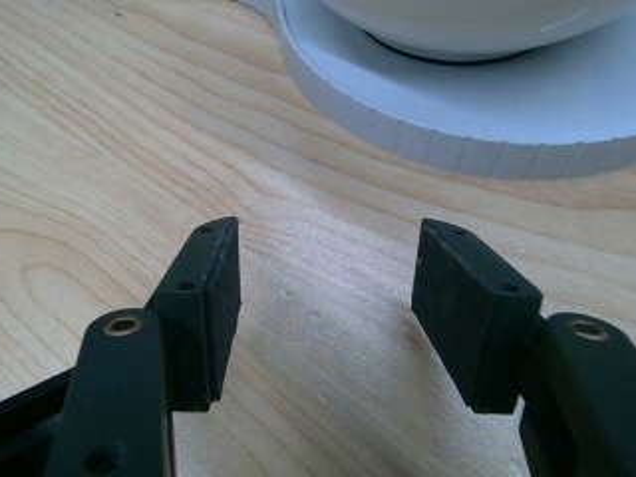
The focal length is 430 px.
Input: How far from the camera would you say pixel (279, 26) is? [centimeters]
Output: 16.9
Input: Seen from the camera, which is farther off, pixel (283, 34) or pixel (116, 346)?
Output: pixel (283, 34)
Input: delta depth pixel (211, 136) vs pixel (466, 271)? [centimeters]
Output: 7.4
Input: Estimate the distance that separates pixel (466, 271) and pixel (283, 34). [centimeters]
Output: 12.4
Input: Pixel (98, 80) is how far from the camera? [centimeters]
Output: 17.2
